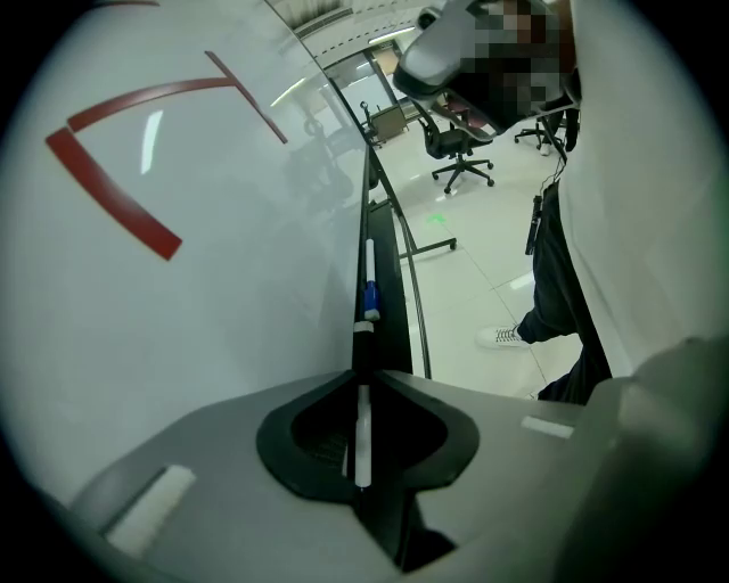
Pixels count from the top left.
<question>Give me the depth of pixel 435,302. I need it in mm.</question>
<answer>Looks like 1023 mm.</answer>
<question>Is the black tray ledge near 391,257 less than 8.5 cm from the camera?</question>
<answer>No.</answer>
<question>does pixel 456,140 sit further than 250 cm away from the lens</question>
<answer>No.</answer>
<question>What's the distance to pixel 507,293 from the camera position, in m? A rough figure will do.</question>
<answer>0.85 m.</answer>
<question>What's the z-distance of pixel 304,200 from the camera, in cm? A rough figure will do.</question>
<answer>I'd say 13 cm.</answer>
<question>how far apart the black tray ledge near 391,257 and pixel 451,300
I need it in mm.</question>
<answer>Just about 941 mm.</answer>
